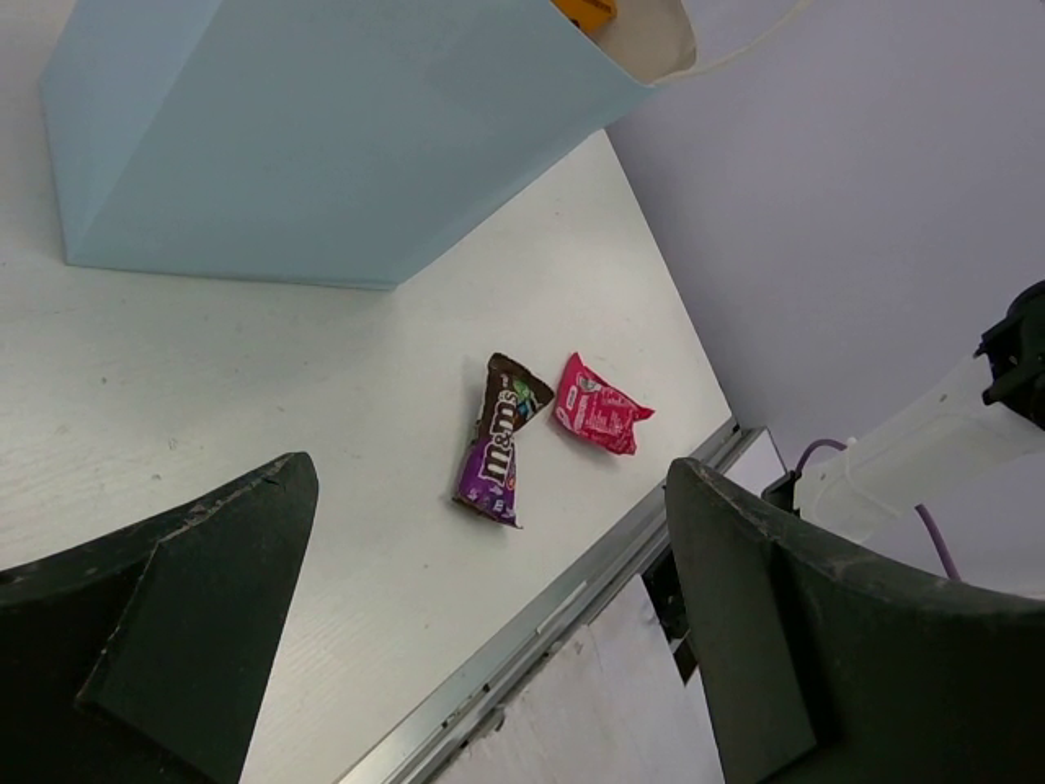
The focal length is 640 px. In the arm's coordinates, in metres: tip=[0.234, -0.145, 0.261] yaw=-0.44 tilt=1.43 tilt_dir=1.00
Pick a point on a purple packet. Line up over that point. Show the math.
Purple packet: at (513, 399)
Going straight down, the gripper lands at: (143, 604)
Error right in the picture ≈ 0.206 m
Error up in the picture ≈ 0.173 m
Picture right, in the arm's axes = (cos(yaw), sin(yaw)) = (cos(-0.44), sin(-0.44)) = (0.905, -0.426)
Picture up, in the arm's axes = (-sin(yaw), cos(yaw)) = (0.426, 0.905)
Move = error right × picture right + error up × picture up = 0.206 × (0.905, -0.426) + 0.173 × (0.426, 0.905) = (0.260, 0.069) m
Target = tip + move = (0.234, -0.145) + (0.260, 0.069) = (0.494, -0.076) m
Distance to move = √(0.260² + 0.069²) = 0.269 m
Lined up already (within 0.02 m)? 0.269 ≥ 0.02, so no
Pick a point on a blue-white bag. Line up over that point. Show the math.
Blue-white bag: at (270, 139)
Going straight down, the gripper lands at: (143, 604)
Error right in the picture ≈ -0.038 m, ignoring height (the point only appears right of the landing spot because of the viewpoint)
Error up in the picture ≈ 0.168 m
Picture right, in the arm's axes = (cos(yaw), sin(yaw)) = (cos(-0.44), sin(-0.44)) = (0.905, -0.426)
Picture up, in the arm's axes = (-sin(yaw), cos(yaw)) = (0.426, 0.905)
Move = error right × picture right + error up × picture up = -0.038 × (0.905, -0.426) + 0.168 × (0.426, 0.905) = (0.037, 0.168) m
Target = tip + move = (0.234, -0.145) + (0.037, 0.168) = (0.271, 0.023) m
Distance to move = √(0.037² + 0.168²) = 0.172 m
Lined up already (within 0.02 m)? 0.172 ≥ 0.02, so no
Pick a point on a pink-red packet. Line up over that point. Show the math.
Pink-red packet: at (593, 409)
Going straight down, the gripper lands at: (143, 604)
Error right in the picture ≈ 0.326 m
Error up in the picture ≈ 0.216 m
Picture right, in the arm's axes = (cos(yaw), sin(yaw)) = (cos(-0.44), sin(-0.44)) = (0.905, -0.426)
Picture up, in the arm's axes = (-sin(yaw), cos(yaw)) = (0.426, 0.905)
Move = error right × picture right + error up × picture up = 0.326 × (0.905, -0.426) + 0.216 × (0.426, 0.905) = (0.387, 0.057) m
Target = tip + move = (0.234, -0.145) + (0.387, 0.057) = (0.621, -0.088) m
Distance to move = √(0.387² + 0.057²) = 0.391 m
Lined up already (within 0.02 m)? 0.391 ≥ 0.02, so no
